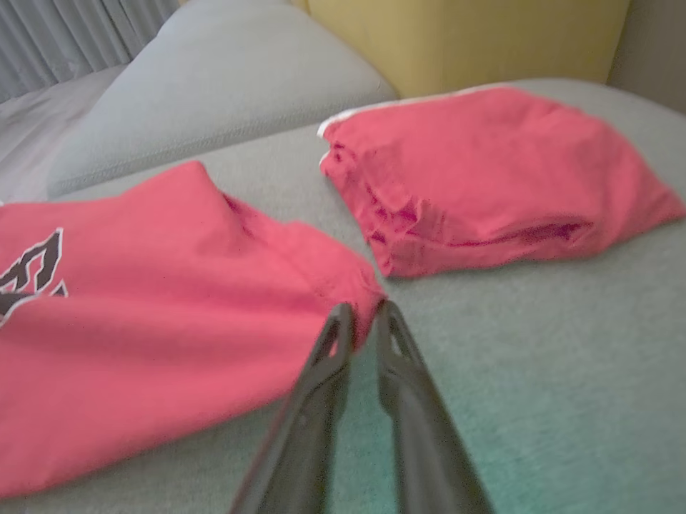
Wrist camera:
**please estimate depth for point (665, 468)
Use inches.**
4.1 in

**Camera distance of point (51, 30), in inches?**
109.3 in

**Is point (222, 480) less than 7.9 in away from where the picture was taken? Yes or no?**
yes

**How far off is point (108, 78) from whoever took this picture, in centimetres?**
264.9 cm

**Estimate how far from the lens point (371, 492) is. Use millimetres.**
118 mm

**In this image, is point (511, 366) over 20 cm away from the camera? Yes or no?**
no

